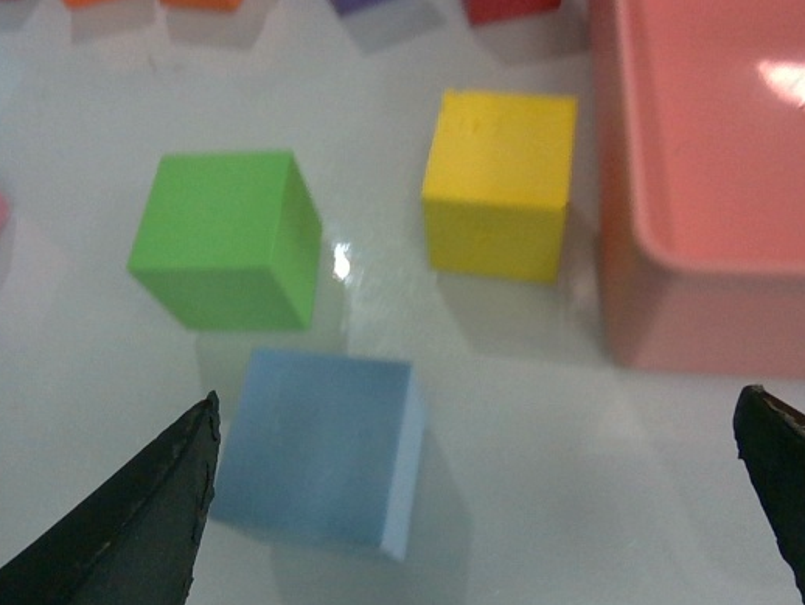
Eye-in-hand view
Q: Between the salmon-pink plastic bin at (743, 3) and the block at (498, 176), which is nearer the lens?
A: The block.
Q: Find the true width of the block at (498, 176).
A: Roughly 2.3 inches.
